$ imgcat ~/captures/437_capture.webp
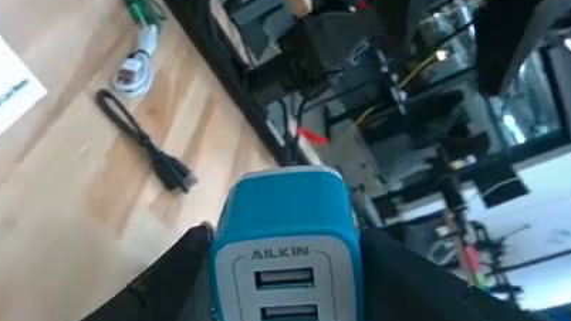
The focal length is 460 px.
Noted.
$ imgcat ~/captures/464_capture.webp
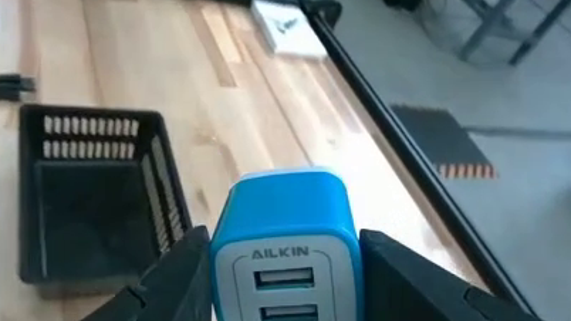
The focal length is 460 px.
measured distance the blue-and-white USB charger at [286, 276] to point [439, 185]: 50.1 centimeters
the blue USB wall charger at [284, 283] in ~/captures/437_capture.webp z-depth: 9.5 centimeters
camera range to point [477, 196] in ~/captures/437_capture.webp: 409.8 centimeters
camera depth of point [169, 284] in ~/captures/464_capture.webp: 7.3 centimeters
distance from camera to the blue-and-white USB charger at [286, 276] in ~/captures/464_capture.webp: 9.4 centimeters
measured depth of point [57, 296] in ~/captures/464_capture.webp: 30.2 centimeters
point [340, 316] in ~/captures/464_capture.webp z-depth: 9.6 centimeters
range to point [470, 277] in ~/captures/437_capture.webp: 350.6 centimeters
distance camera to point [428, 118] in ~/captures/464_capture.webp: 247.2 centimeters
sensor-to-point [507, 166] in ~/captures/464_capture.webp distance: 248.6 centimeters
